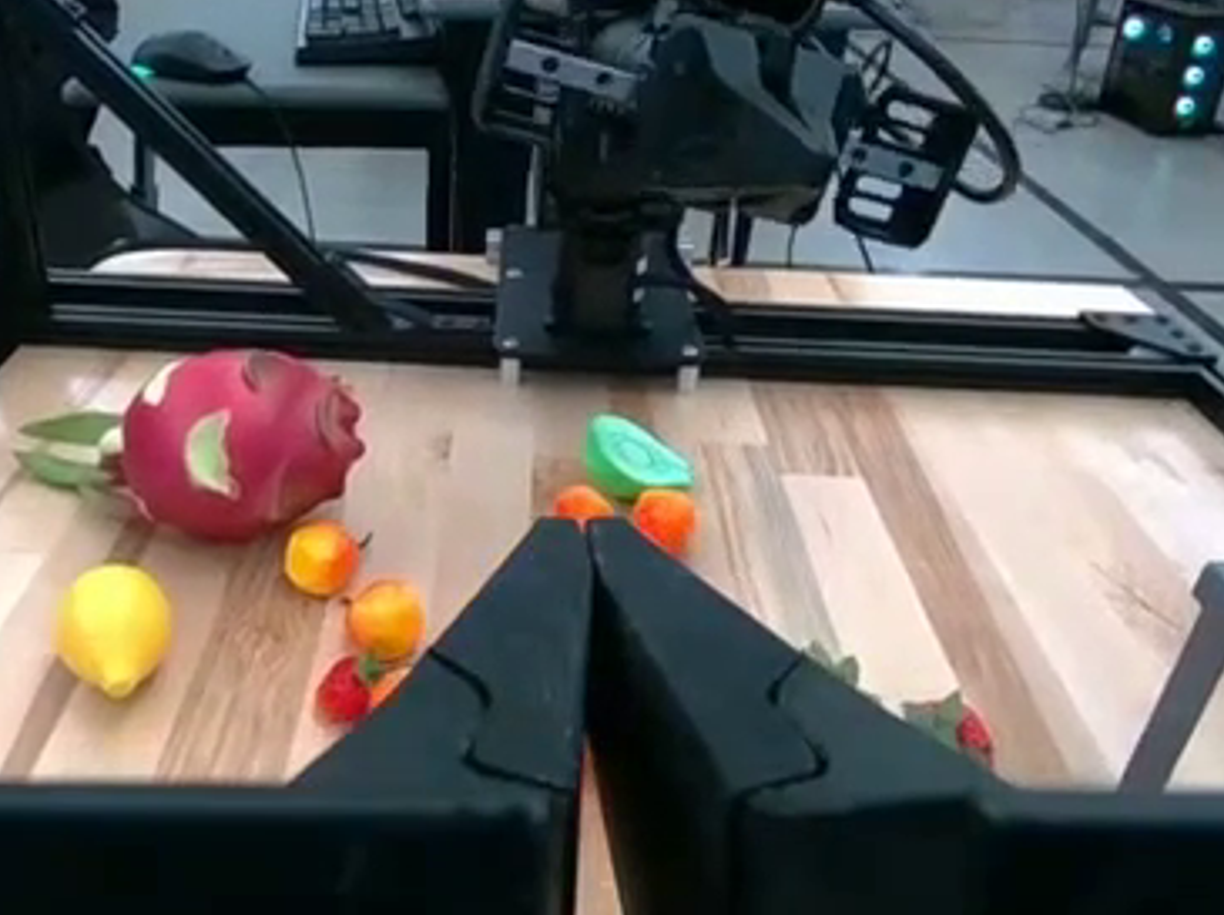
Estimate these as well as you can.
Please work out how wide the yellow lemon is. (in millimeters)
43
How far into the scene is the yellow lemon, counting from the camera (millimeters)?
413
